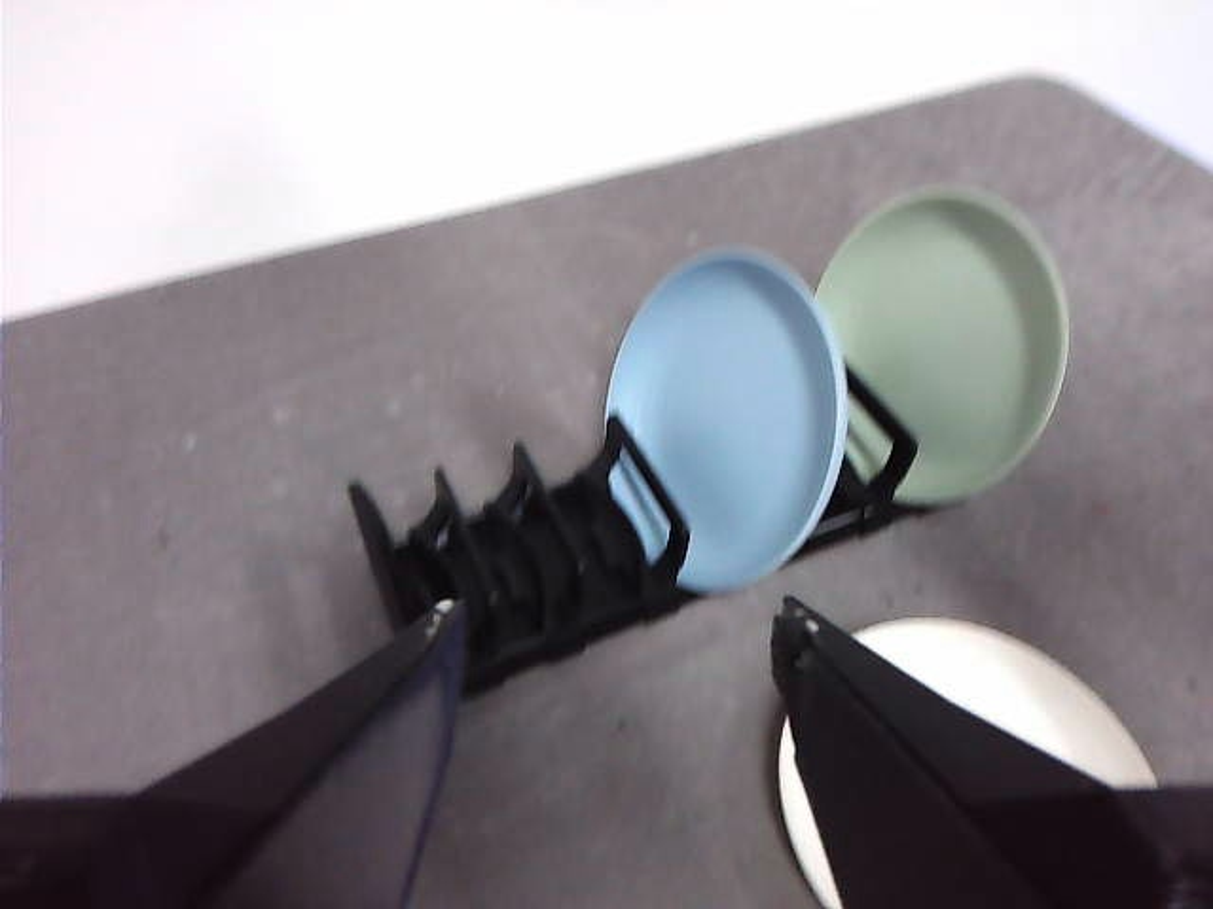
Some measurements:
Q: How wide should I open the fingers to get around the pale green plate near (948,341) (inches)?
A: 5.9 inches, roughly.
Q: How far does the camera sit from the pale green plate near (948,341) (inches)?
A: Roughly 22.5 inches.
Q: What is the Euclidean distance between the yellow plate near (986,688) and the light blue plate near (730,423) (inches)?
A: It's about 8.6 inches.
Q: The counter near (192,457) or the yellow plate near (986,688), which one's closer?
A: the yellow plate
